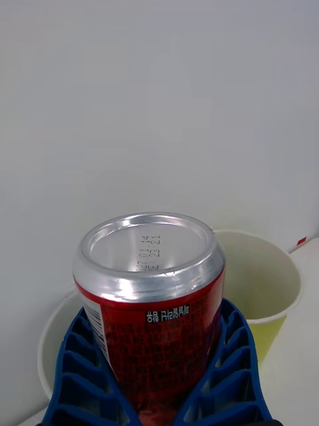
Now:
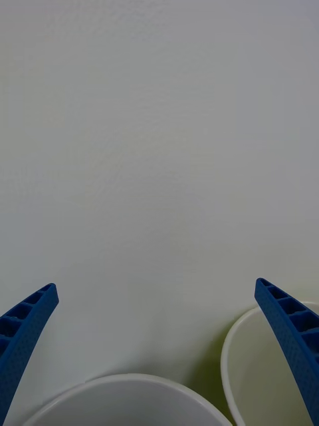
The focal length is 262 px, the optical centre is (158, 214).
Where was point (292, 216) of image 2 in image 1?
[213, 176]
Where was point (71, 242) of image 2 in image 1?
[80, 199]
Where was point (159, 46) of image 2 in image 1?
[120, 88]
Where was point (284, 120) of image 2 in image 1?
[201, 117]
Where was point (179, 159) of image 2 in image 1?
[136, 149]
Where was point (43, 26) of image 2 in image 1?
[59, 89]
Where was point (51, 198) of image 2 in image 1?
[68, 176]
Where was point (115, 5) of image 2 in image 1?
[94, 71]
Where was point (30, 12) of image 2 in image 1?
[53, 84]
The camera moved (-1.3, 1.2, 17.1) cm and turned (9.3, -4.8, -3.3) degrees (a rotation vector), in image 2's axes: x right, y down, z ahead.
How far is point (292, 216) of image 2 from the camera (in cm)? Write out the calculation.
Match in image 1: (213, 176)
Lens distortion: small
With the camera's turn undone = (213, 176) rotated by (-9.3, 4.8, 3.3) degrees = (237, 222)
Parallax in x = 237 - 292 = -55 px
Pixels from centre = 237 - 158 = 79 px
Depth = (focal length * move right - pixels from centre * move ahead) / parallax = (262 * (-1.3) - 79 * 17.1) / (-55) = (-340.6 - 1350.9) / (-55) = -1691.5 / (-55) = 30.8 cm
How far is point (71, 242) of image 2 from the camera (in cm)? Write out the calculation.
Match in image 1: (80, 199)
Lens distortion: small
With the camera's turn undone = (80, 199) rotated by (-9.3, 4.8, 3.3) degrees = (103, 238)
Parallax in x = 103 - 71 = 32 px
Pixels from centre = 103 - 158 = -55 px
Depth = (focal length * move right - pixels from centre * move ahead) / parallax = (262 * (-1.3) - (-55) * 17.1) / 32 = (-340.6 - (-940.5)) / 32 = 599.9 / 32 = 18.7 cm
